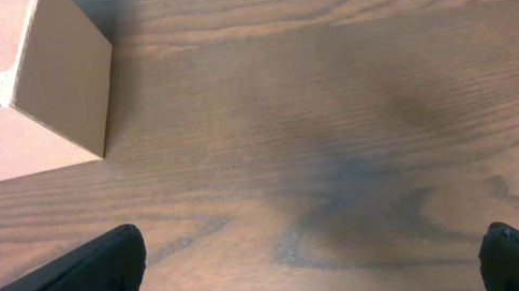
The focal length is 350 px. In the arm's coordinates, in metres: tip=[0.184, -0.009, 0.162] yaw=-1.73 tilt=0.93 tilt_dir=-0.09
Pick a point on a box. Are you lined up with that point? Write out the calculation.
Box: pixel (39, 46)
Going straight down, the gripper lands at: (330, 287)
Error right in the image ≈ -0.209 m
Error up in the image ≈ 0.155 m
Image right, in the arm's axes = (cos(yaw), sin(yaw)) = (cos(-1.73), sin(-1.73)) = (-0.159, -0.987)
Image up, in the arm's axes = (-sin(yaw), cos(yaw)) = (0.987, -0.159)
Move = error right × image right + error up × image up = -0.209 × (-0.159, -0.987) + 0.155 × (0.987, -0.159) = (0.186, 0.182) m
New position = tip + move = (0.184, -0.009) + (0.186, 0.182) = (0.370, 0.173) m
Distance to move = √(0.186² + 0.182²) = 0.260 m
Lined up (within 0.02 m)? 0.260 ≥ 0.02, so no
